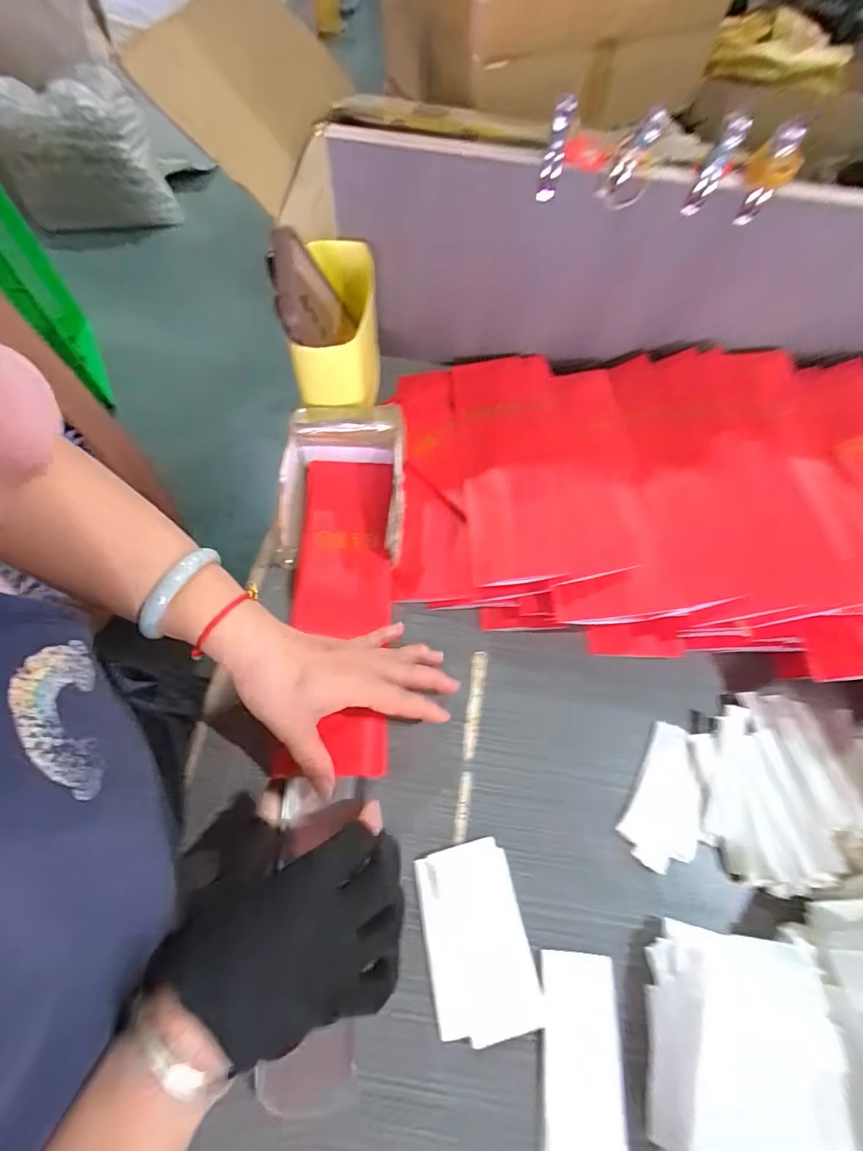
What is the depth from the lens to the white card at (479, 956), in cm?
31.2
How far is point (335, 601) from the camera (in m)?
0.395
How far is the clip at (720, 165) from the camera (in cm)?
36.6
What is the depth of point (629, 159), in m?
0.358
